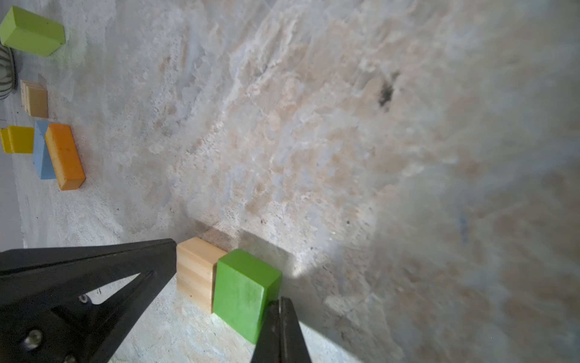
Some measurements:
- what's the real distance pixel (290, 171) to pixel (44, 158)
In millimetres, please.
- approx 303 mm
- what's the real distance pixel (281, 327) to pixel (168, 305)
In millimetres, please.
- approx 127 mm
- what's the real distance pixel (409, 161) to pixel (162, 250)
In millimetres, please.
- approx 128 mm
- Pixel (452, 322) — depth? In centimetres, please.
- Somewhere near 6.8 cm.
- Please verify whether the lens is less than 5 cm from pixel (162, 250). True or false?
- False
